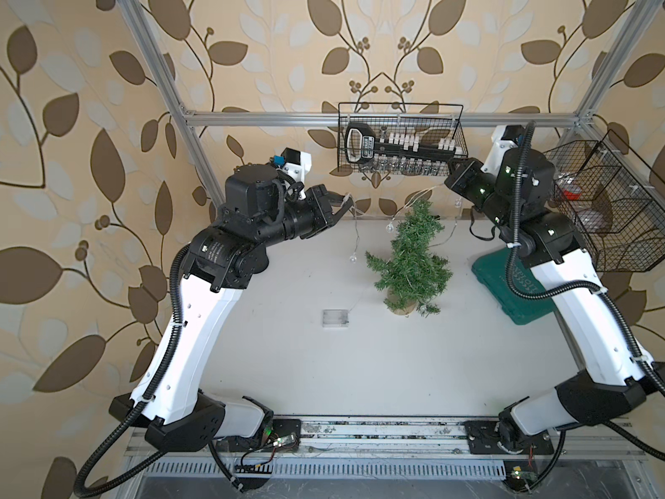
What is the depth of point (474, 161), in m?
0.532
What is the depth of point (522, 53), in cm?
81.6
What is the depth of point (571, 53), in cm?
81.4
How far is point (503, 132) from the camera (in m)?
0.543
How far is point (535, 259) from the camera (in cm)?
44.8
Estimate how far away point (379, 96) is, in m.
0.897
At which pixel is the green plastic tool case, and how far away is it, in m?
(488, 275), 1.014 m
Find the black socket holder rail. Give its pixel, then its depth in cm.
(362, 144), 86.1 cm
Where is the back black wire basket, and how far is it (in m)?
(374, 139), 0.843 m
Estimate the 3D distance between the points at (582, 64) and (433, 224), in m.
0.650
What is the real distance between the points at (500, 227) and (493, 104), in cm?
59.7
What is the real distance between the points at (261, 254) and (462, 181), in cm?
36.8
